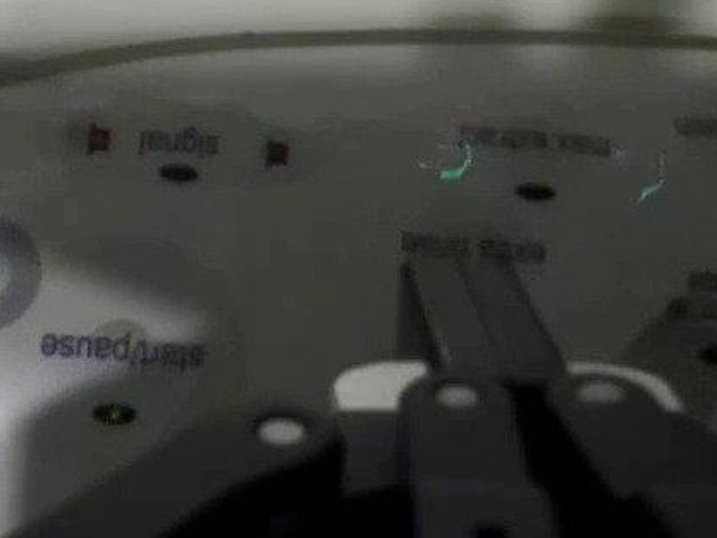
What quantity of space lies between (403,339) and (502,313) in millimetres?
14

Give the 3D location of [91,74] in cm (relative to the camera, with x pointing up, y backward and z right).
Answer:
(3.1, -19.8, -4.3)

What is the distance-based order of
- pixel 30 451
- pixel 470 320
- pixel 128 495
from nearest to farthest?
pixel 128 495
pixel 470 320
pixel 30 451

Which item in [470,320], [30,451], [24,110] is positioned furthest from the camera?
[24,110]

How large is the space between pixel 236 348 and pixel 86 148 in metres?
0.040

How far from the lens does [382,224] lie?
7.69 inches

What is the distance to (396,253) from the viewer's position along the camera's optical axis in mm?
193

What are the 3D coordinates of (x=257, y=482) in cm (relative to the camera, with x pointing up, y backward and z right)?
(-1.9, -11.3, -0.9)

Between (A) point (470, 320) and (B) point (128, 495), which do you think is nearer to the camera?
(B) point (128, 495)

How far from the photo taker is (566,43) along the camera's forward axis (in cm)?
21.5

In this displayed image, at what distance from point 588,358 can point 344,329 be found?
36 millimetres

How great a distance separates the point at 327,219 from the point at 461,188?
0.022 meters

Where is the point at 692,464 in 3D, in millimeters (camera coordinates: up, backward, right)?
(-18, -121, 30)

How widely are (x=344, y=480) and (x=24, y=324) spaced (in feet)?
0.241

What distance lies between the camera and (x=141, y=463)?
116mm

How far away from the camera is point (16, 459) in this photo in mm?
173

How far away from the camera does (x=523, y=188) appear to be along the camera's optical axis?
202 mm

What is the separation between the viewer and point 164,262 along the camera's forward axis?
0.187 m

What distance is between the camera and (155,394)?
17.9 centimetres

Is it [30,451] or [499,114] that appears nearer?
[30,451]

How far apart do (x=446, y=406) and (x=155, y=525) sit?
3.5 cm

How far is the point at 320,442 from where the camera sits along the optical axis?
0.395 feet
